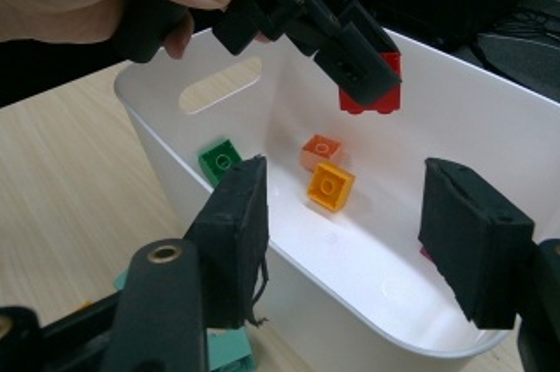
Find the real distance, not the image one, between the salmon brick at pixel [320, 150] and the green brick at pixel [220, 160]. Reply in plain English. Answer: I get 0.094 meters.
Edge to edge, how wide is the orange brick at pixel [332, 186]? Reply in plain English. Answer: Somewhere near 0.038 meters.
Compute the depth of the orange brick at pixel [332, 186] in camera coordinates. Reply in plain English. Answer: 0.333 meters, roughly.
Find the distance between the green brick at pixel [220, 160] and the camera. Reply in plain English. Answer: Its depth is about 0.337 meters.
